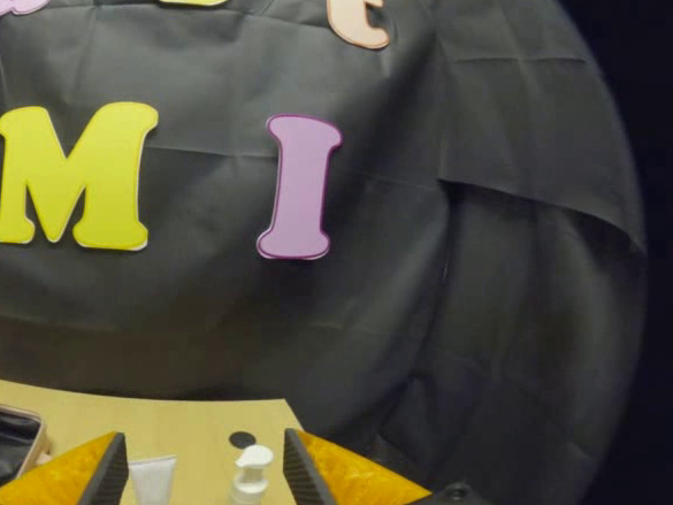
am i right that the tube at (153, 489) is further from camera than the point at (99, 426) No.
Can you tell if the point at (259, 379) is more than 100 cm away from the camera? No.
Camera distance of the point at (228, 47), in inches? 27.4 in.
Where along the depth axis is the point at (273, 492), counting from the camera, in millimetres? 511 mm.
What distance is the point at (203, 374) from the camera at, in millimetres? 754 mm.
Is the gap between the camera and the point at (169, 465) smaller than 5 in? No.
